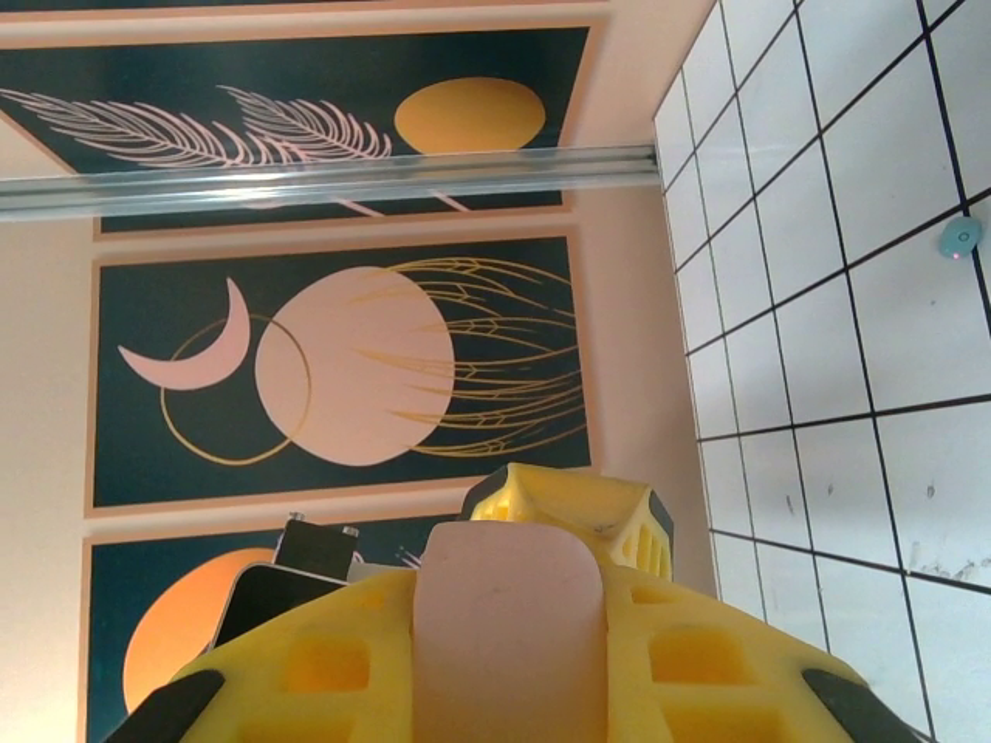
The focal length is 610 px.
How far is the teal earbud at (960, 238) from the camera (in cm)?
30.5
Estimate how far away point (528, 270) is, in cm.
81.5
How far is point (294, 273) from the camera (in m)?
0.80
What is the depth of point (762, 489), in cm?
55.7
